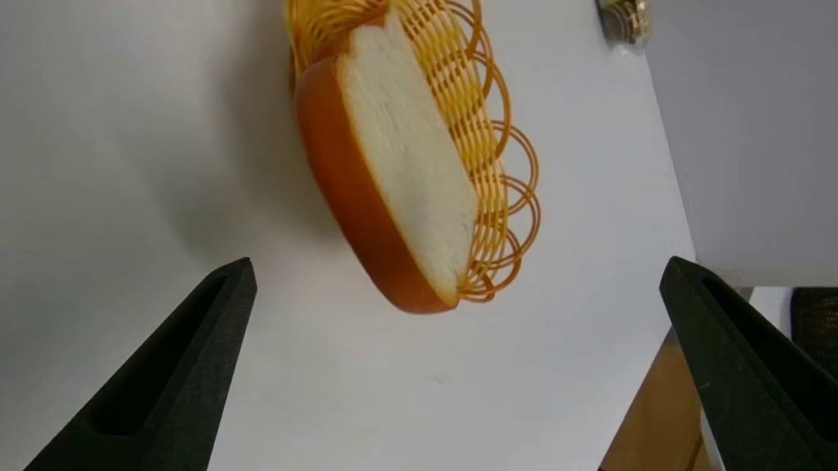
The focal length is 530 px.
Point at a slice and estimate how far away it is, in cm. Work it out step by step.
Pixel: (386, 166)
Opposite edges: (335, 46), (449, 308)
Size in the image = √((449 − 335)² + (308 − 46)²) = 286 px
Physical size ≈ 9.4 cm
Distance from the camera = focal length × physical size / size in the image = 530 × 9.4 / 286 = 17.4 cm
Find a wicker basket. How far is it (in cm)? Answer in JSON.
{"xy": [456, 51], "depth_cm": 26.8}
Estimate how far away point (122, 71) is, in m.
0.20
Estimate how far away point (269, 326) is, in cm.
24.3
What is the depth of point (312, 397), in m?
0.26
